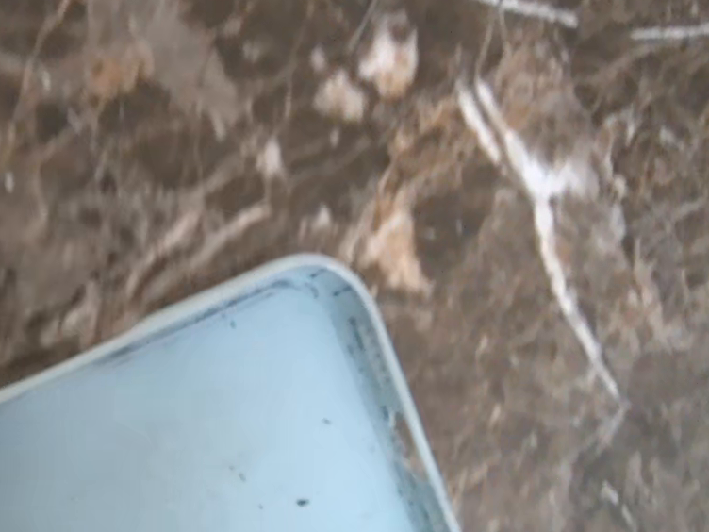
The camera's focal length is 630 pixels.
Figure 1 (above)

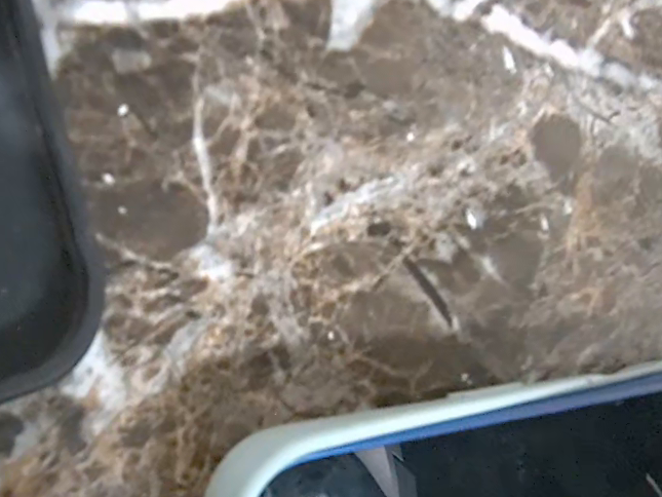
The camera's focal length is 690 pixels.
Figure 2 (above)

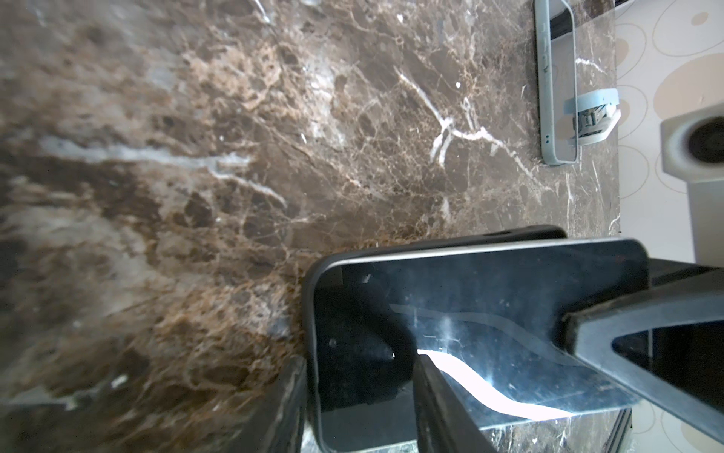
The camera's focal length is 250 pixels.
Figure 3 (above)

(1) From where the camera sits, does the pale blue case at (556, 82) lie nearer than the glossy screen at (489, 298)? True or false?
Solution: False.
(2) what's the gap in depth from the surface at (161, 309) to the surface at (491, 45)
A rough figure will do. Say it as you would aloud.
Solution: Five inches.
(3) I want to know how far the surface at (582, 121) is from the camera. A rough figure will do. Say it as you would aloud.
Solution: Eleven inches.
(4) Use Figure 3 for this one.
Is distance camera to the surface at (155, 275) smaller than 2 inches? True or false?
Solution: False.
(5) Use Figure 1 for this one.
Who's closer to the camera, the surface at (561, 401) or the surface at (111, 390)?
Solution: The surface at (111, 390).
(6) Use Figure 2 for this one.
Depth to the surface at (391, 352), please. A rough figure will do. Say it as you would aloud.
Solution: Five inches.
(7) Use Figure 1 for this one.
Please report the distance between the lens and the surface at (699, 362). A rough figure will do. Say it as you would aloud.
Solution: Seven inches.
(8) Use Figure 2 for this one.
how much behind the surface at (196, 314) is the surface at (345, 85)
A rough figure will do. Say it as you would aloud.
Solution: One inch.
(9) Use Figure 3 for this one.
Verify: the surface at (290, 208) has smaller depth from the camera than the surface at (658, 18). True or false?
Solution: True.
